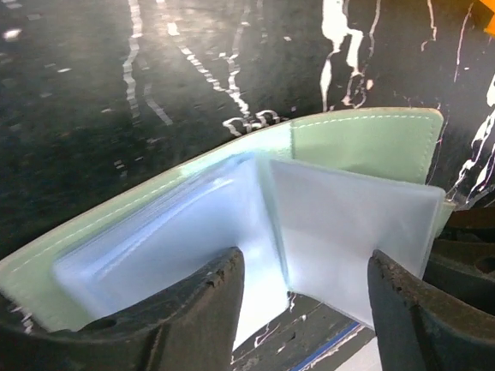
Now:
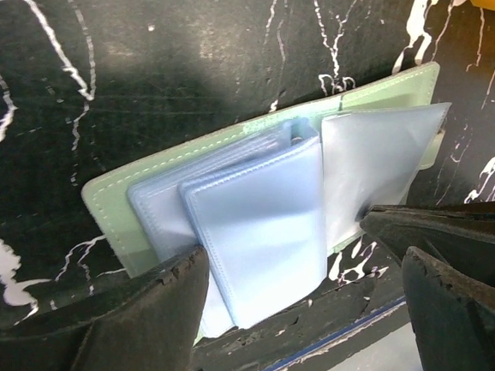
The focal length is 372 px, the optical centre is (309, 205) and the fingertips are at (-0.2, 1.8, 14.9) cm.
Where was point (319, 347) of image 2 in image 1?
[328, 348]
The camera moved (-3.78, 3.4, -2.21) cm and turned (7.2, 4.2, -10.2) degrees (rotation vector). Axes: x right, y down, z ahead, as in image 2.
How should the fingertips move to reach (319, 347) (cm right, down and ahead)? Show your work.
Same point in image 1: (328, 348)
Lens distortion: small
Without the rotation = (328, 348) rotated by (-7.2, -4.2, 10.2) degrees = (270, 403)
Parallax in y = 403 - 347 = 56 px
Pixels from centre = 403 - 205 = 198 px
Depth = (focal length * move down - pixels from centre * move ahead) / parallax = (372 * 3.4 - 198 * (-2.21)) / 56 = (1264.8 - (-437.58)) / 56 = 1702.38 / 56 = 30.4 cm
Right of the camera = (x - centre x) * depth / focal length = (319 - 309) * 30.4 / 372 = 0.8 cm
Down from the camera = (y - centre y) * depth / focal length = (347 - 205) * 30.4 / 372 = 11.6 cm
From the fingertips = (right, down, depth) - fingertips = (0.8, 11.6, 30.4) - (-0.2, 1.8, 14.9) = (1.0, 9.8, 15.5) cm
Between the fingers? no
